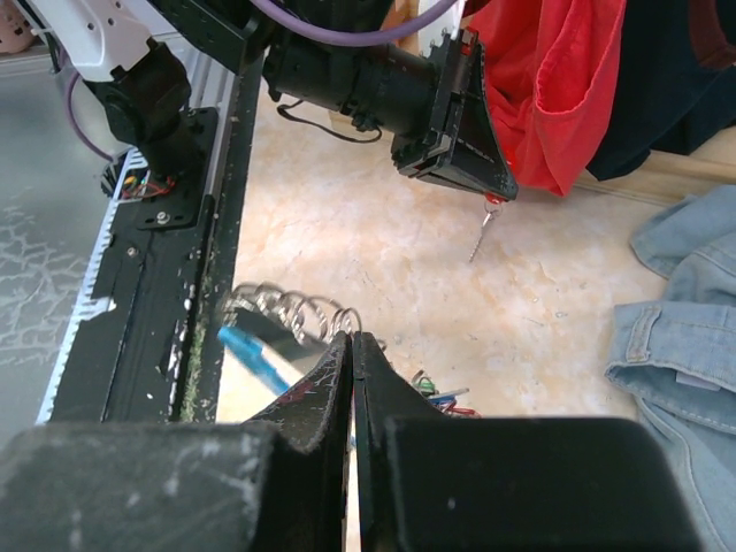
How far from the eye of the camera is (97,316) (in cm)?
45.4

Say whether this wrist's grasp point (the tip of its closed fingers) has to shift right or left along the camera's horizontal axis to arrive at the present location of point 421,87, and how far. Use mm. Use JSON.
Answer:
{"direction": "right", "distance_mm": 41}

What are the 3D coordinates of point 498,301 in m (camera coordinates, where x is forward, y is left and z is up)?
(0.414, -0.120, -0.020)

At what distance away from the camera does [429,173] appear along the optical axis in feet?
1.146

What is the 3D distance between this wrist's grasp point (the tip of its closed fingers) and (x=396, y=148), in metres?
0.251

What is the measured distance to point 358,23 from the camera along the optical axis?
254mm

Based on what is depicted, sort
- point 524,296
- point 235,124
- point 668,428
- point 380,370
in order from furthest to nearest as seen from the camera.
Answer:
point 235,124 → point 524,296 → point 668,428 → point 380,370

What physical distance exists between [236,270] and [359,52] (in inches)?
10.21

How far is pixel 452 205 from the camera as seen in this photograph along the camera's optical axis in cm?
47.7

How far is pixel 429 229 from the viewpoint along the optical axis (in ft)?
1.524

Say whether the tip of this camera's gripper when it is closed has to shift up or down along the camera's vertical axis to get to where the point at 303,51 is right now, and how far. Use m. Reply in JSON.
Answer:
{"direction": "up", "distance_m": 0.167}

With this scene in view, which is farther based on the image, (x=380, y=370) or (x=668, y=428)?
(x=668, y=428)

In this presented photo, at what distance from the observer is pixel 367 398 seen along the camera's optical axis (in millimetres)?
90

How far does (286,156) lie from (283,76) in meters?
0.255

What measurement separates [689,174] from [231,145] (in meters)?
0.502

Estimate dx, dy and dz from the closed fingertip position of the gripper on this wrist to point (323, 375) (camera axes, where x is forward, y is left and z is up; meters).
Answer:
(-0.046, 0.006, -0.002)

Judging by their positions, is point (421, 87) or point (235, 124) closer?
point (421, 87)

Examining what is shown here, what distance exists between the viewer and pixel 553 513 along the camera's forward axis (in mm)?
31

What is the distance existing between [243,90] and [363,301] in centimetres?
39.0

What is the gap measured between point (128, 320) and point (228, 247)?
12.4cm

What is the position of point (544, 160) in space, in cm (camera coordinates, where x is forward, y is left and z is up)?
(37.2, -14.7, 9.9)

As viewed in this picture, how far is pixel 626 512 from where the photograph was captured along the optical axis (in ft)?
0.101

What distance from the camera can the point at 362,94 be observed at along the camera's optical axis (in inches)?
12.16

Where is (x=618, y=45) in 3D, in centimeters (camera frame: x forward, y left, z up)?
(27.5, -15.4, 14.5)

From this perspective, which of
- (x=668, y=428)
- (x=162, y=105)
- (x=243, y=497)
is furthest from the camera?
(x=162, y=105)

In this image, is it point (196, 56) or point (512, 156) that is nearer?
point (512, 156)
